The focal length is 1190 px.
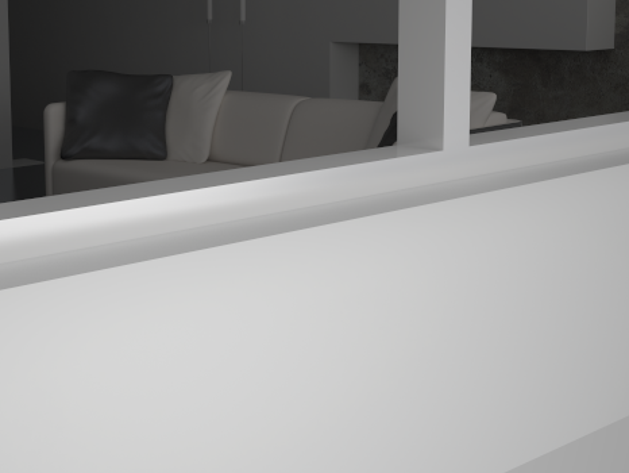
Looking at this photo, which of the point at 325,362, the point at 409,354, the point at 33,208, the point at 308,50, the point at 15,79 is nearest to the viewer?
the point at 33,208

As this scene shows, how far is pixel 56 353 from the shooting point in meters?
2.07

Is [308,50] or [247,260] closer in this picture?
[247,260]

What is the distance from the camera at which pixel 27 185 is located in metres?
7.41

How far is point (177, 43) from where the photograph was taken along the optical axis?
8885 mm

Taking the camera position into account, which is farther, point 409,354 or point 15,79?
point 15,79

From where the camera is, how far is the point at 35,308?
2026 mm

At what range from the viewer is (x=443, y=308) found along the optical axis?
9.47 ft

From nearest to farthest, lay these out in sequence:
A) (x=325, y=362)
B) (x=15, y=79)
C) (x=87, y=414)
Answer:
(x=87, y=414) < (x=325, y=362) < (x=15, y=79)

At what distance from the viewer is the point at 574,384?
337cm

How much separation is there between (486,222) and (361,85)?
5207 millimetres

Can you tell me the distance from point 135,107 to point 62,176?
1.67ft

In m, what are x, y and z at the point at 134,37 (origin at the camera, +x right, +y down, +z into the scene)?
(-1.42, -1.57, 9.23)

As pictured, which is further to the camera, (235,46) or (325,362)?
(235,46)

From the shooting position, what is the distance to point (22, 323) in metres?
2.01

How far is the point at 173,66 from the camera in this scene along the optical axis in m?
8.95

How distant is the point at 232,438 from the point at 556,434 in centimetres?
122

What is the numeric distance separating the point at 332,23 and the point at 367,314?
534 centimetres

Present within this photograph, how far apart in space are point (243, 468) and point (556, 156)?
92 centimetres

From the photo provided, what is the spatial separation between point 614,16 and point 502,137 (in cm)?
458

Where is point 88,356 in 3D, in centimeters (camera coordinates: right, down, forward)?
(-41, 22, 213)

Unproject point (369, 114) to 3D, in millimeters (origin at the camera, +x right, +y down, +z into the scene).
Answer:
(243, -552, 5396)

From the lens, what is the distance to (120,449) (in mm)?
2215
